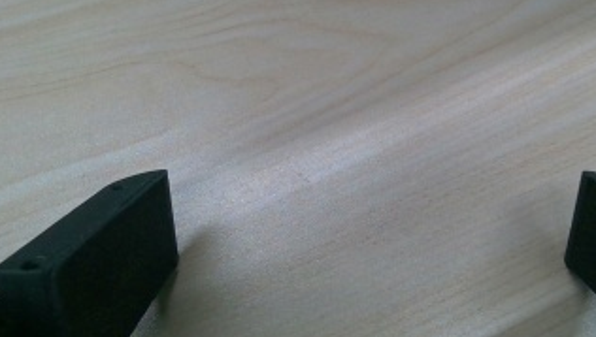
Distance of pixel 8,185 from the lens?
14.4 cm from the camera.
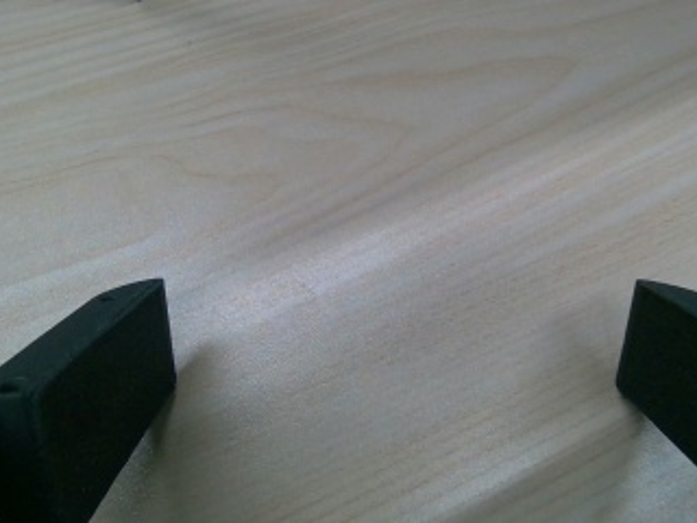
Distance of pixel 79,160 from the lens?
15.9 cm from the camera.
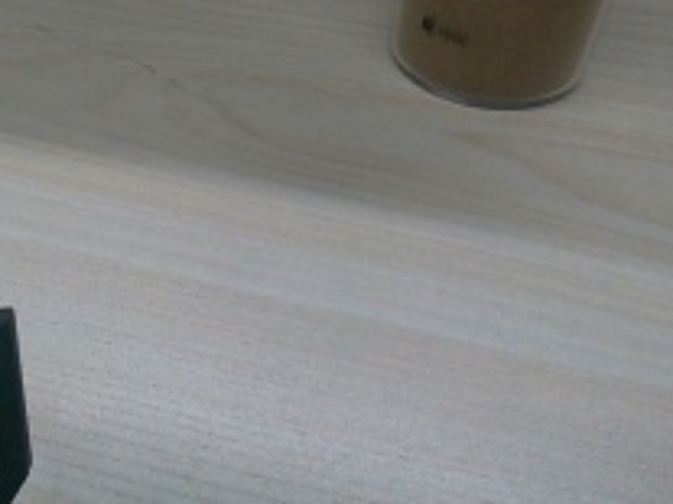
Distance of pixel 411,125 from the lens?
20.4 cm from the camera.
